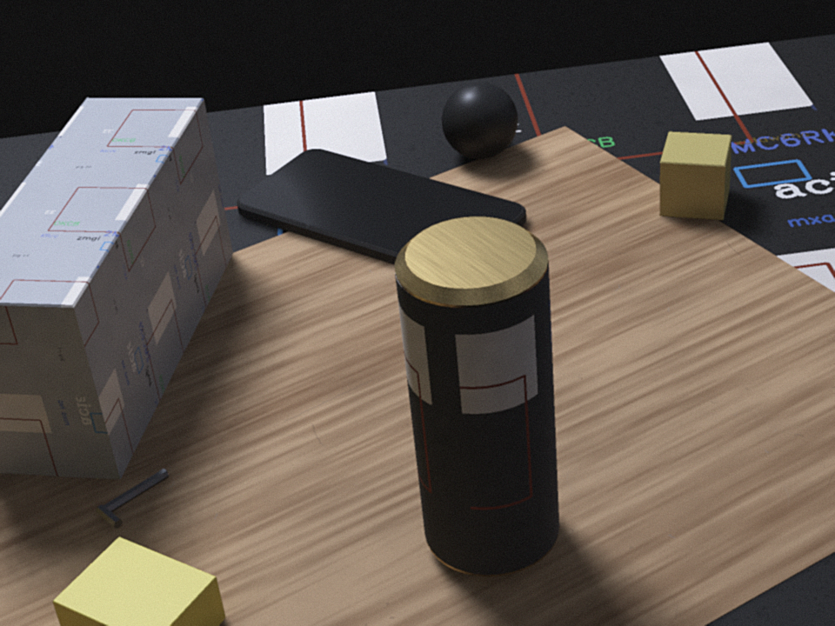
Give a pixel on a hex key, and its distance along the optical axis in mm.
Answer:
(129,496), 609 mm

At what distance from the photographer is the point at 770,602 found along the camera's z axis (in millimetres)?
536

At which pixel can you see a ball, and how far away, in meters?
(479, 120), 0.794 meters

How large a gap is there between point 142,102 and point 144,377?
0.148 meters

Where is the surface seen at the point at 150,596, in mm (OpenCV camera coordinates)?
(-98, 104, 534)

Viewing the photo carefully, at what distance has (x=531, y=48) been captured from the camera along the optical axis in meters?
1.101

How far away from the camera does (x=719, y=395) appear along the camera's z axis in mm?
635

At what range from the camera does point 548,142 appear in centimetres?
83.3

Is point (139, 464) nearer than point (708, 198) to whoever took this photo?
Yes

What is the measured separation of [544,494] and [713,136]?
0.287 metres

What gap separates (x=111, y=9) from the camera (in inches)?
41.31

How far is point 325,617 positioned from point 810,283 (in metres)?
0.298

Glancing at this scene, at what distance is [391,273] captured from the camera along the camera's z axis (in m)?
0.736

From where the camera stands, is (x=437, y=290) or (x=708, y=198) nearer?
(x=437, y=290)

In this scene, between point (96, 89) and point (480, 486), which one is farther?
point (96, 89)

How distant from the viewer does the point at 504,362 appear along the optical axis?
49.6 cm

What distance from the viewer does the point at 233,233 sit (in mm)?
782

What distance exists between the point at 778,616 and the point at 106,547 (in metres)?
0.264

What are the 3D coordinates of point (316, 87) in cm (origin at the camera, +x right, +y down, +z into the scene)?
(-7.7, -17.1, 110.1)
